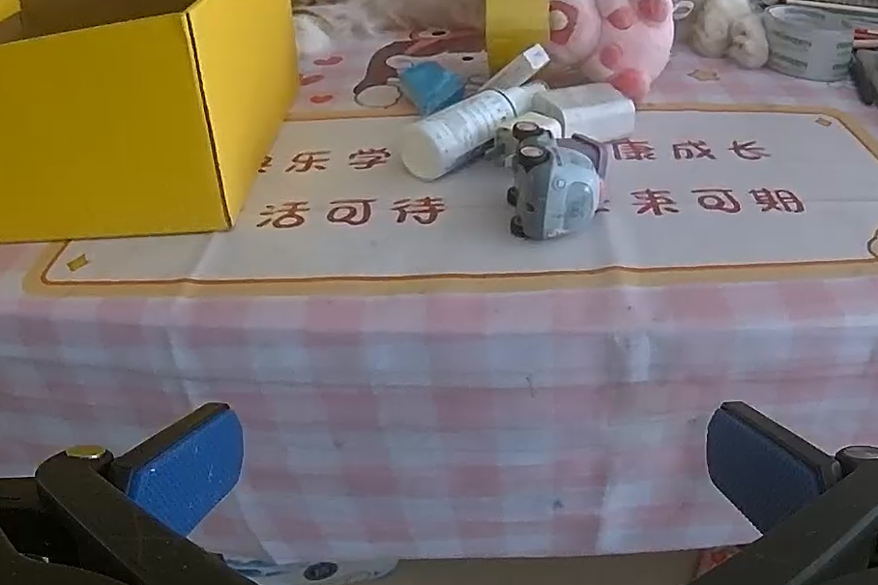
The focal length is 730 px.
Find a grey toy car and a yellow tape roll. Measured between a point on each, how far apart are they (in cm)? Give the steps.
Grey toy car: pixel (554, 191), depth ≈ 32.3 cm
Yellow tape roll: pixel (515, 17), depth ≈ 46.2 cm
Gap across the image ≈ 12.4 cm
Depth gap = 46.2 − 32.3 = 13.9 cm
Straight-line distance = √(gap across the image² + depth gap²) = √(12.4² + 13.9²) = 18.6 cm
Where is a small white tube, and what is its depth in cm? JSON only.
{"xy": [591, 107], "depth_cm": 41.6}
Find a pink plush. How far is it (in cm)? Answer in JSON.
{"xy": [620, 30], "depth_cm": 46.6}
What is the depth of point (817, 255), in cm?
32.4
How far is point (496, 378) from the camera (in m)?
0.300
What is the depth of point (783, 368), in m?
0.292
